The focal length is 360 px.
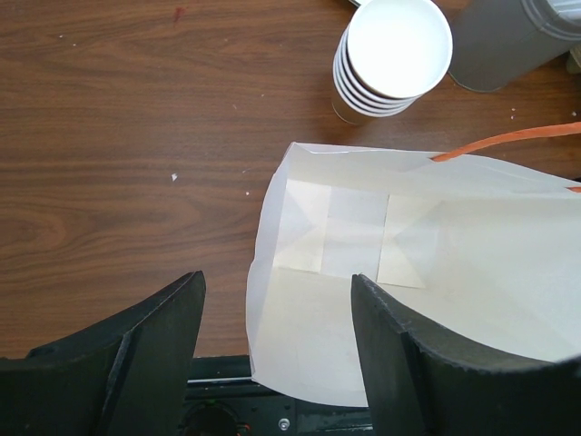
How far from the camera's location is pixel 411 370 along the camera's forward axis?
75mm

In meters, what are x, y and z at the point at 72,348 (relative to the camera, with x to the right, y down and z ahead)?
(-0.047, 0.026, 0.073)

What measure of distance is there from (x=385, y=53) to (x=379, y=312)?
0.822 feet

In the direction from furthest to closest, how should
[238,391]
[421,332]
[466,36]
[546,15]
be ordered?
[238,391]
[466,36]
[546,15]
[421,332]

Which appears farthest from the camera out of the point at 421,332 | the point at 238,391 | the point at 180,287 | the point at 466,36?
the point at 238,391

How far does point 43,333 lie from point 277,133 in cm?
36.3

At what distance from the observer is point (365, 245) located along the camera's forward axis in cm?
43.5

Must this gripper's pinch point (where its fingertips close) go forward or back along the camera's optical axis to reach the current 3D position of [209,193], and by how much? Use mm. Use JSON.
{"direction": "forward", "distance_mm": 272}

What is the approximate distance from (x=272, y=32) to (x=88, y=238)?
0.327 metres

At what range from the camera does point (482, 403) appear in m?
0.051

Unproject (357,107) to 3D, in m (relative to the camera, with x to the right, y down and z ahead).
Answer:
(0.058, -0.107, 0.335)

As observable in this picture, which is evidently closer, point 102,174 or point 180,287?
point 180,287

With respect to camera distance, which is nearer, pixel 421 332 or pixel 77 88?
pixel 421 332

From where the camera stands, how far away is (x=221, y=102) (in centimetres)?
41.8

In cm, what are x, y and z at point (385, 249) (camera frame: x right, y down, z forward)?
(11.0, 3.5, 43.7)

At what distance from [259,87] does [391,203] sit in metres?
0.212

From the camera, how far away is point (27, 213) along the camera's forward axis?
406mm

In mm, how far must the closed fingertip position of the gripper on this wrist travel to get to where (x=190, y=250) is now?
297

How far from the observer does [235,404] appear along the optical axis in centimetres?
42.0

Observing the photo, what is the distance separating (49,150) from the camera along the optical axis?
406 millimetres

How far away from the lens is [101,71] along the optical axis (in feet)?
1.337

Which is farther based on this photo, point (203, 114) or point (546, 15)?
point (203, 114)

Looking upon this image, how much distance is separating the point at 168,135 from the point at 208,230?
120 mm

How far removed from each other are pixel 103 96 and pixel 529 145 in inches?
20.75

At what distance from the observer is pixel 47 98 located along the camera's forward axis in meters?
0.404

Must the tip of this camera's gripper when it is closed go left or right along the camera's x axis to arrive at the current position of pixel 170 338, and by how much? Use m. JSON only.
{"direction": "left", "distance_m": 0.030}

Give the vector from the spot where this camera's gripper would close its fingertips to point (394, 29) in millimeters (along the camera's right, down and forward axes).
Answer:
(88, -180, 137)
